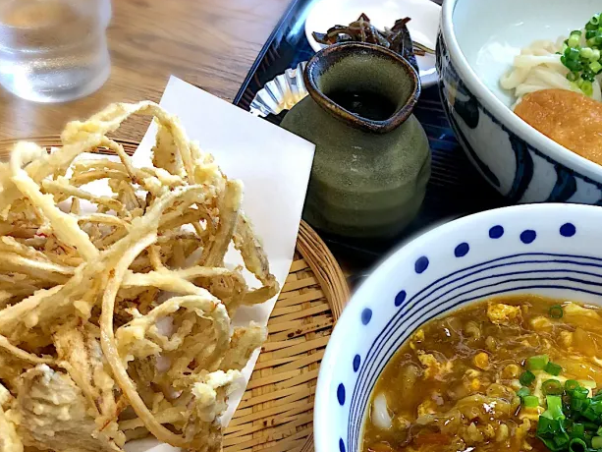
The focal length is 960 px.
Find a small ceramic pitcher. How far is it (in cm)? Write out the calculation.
Position in the image: (361, 141)
Endpoints: (354, 42), (369, 237)
Size in pixels = √((369 - 354)² + (237 - 42)²) = 196 px
Actual size ≈ 8.6 cm
Distance = focal length · actual size / size in pixels = 960 · 8.6 / 196 = 42.1 cm
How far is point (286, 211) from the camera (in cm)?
42.3
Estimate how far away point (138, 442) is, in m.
0.372
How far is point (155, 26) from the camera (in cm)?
52.5
